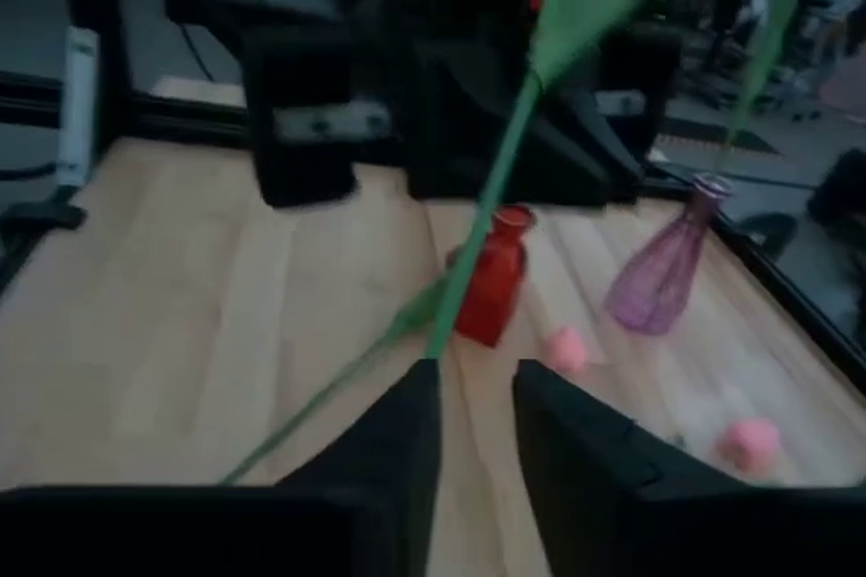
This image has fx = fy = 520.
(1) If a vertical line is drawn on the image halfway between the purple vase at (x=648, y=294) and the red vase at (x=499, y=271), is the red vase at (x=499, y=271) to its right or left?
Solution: left
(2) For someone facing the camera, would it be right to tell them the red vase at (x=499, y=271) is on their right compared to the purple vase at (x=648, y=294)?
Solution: yes
